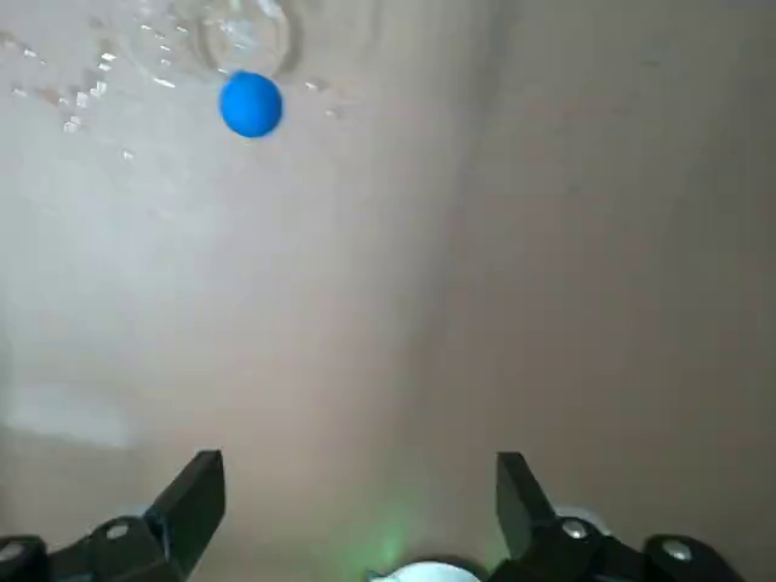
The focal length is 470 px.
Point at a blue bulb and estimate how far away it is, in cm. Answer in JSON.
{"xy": [251, 102], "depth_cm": 25.1}
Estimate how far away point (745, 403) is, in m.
0.503
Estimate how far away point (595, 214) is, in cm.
44.7
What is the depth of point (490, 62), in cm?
41.0
